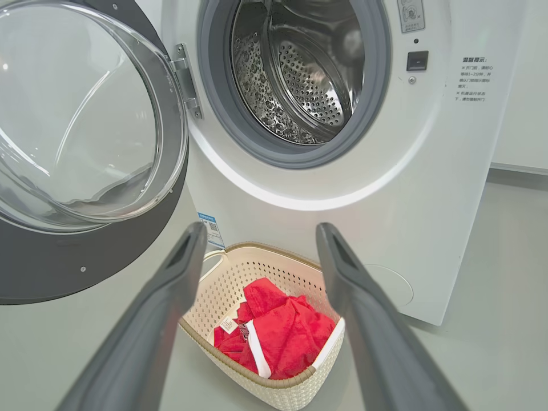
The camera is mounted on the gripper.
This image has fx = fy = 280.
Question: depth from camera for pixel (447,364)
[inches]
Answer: 19.0

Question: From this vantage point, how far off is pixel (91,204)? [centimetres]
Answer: 35.8

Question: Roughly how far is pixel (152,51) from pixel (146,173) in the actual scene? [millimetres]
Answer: 179

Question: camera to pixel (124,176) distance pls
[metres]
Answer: 0.403

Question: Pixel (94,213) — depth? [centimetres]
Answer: 34.8

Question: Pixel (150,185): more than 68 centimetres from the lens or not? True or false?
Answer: false

